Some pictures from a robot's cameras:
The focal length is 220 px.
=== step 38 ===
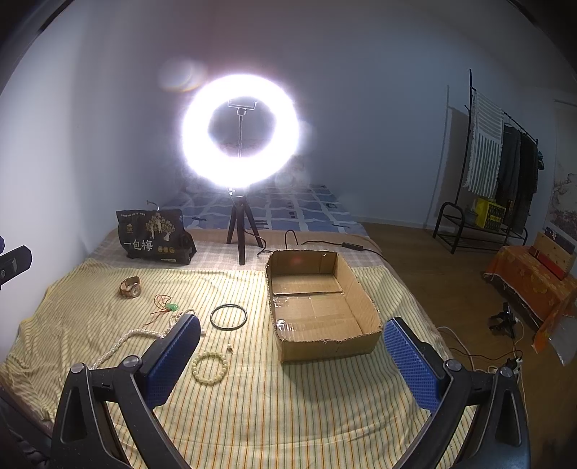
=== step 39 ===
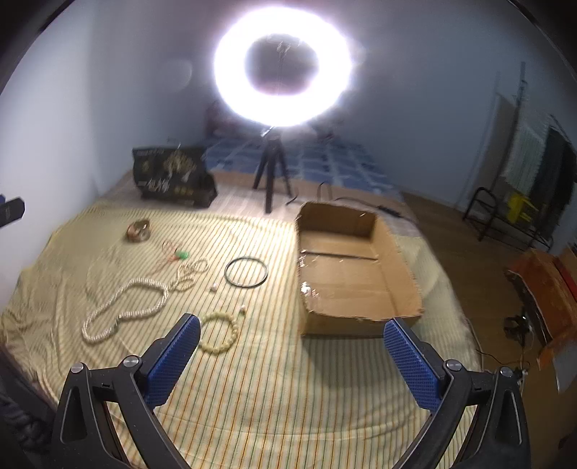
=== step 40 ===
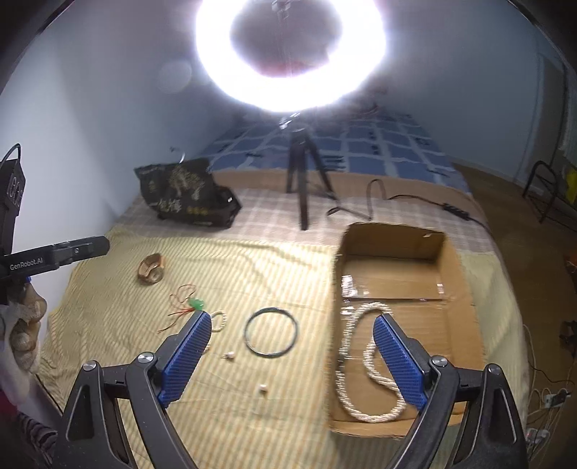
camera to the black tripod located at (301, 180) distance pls ~376 mm
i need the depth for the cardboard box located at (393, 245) ~312 mm
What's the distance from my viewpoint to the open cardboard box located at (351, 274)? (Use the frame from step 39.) ~378 mm
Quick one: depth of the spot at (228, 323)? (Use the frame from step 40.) ~288 mm
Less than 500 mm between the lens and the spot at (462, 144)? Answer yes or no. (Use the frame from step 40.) no
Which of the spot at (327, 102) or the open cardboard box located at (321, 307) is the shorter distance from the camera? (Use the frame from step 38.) the open cardboard box located at (321, 307)
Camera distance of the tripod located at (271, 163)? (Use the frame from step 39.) ~487 mm
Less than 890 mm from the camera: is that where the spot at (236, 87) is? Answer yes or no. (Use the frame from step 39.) yes
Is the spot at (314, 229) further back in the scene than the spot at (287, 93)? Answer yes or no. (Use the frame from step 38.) no
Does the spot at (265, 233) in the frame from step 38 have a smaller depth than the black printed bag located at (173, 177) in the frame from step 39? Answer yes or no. no
